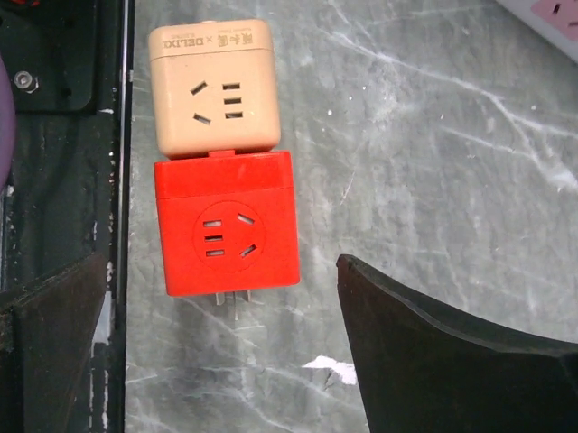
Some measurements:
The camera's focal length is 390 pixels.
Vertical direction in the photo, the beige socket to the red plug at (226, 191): down.
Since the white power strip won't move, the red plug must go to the right in the image to meet it.
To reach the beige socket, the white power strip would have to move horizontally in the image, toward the left.
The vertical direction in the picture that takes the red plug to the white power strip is up.
